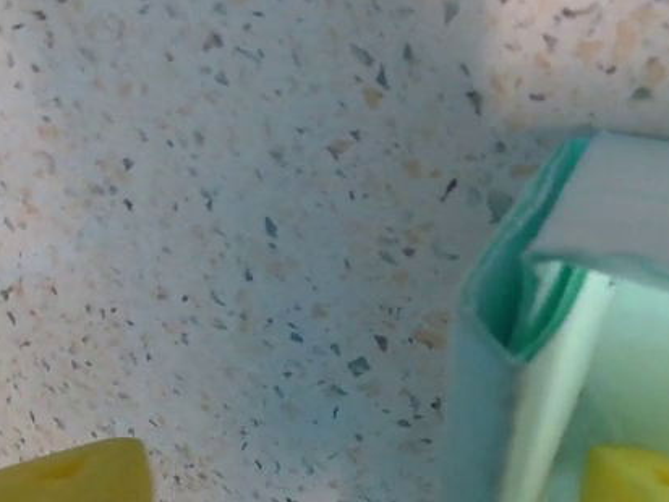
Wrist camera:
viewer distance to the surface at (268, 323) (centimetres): 11.6
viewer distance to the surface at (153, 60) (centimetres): 10.3
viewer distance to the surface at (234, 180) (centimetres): 10.5
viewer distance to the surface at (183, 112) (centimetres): 10.4
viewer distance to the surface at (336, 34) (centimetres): 8.5
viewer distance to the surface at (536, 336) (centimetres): 6.3
